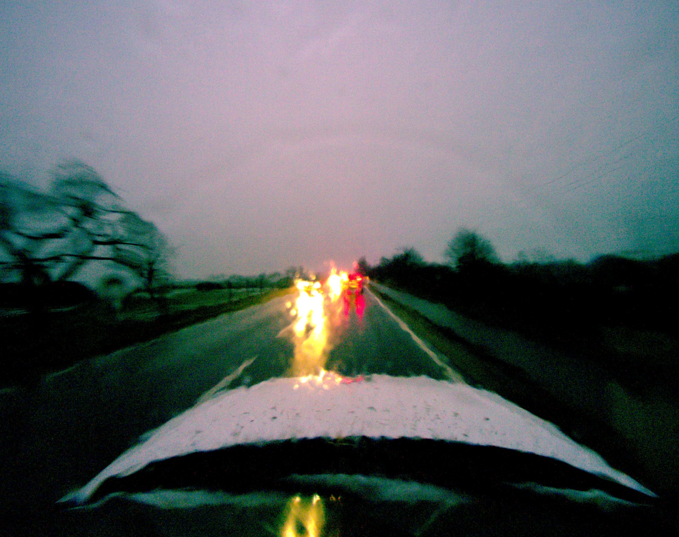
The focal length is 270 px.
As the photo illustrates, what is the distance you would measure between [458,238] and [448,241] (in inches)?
35.8

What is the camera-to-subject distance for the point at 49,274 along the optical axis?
42.0 feet

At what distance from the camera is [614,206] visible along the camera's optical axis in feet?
20.8

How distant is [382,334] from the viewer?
22.1 feet

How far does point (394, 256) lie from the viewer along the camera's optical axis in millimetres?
65023

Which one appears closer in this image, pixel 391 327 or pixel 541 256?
pixel 391 327

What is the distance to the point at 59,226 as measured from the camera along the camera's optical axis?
48.6 feet

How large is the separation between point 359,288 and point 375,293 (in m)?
1.54

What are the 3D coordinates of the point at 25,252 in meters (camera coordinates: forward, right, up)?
(14.46, -16.07, 0.79)

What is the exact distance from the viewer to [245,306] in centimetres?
1565

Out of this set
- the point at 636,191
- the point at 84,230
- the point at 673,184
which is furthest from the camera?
the point at 84,230

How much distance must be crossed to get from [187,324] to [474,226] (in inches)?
931

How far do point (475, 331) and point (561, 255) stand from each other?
504 cm

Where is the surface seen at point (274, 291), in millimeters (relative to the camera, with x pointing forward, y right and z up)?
(32373, -7700, -2712)

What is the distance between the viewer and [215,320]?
1040cm

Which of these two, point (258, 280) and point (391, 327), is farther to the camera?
point (258, 280)

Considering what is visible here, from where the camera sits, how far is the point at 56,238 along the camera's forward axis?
48.8 feet

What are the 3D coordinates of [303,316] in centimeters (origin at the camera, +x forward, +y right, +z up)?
(1000, -130, -178)

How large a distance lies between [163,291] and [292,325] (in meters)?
9.60

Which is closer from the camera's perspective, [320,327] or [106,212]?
[320,327]

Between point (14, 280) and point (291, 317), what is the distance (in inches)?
487

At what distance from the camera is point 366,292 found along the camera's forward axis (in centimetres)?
2115

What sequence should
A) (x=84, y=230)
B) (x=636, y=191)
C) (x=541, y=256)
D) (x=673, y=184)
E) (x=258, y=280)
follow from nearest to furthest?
(x=673, y=184) < (x=636, y=191) < (x=541, y=256) < (x=84, y=230) < (x=258, y=280)
